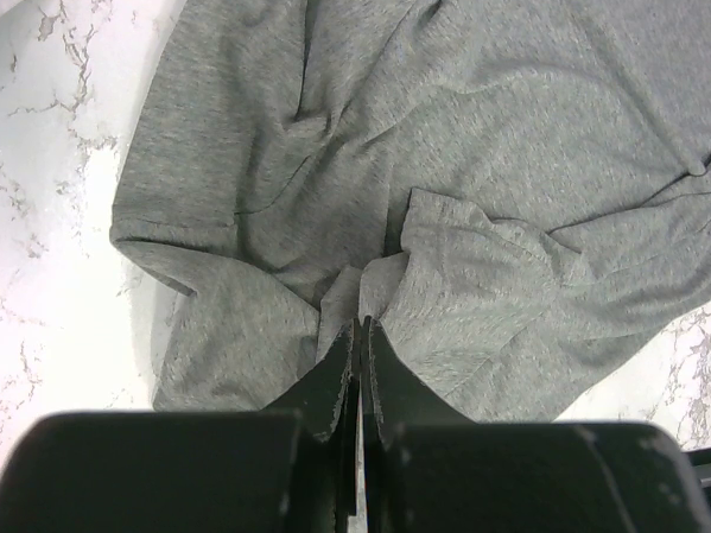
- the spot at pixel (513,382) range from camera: 35cm
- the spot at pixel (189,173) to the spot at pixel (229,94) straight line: 5cm
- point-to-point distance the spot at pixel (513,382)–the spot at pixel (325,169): 22cm
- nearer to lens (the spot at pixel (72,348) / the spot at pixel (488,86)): The spot at pixel (72,348)
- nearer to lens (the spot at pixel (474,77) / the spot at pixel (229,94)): The spot at pixel (229,94)
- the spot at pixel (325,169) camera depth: 26cm
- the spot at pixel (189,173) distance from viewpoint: 24cm
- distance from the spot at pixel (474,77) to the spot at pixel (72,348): 27cm
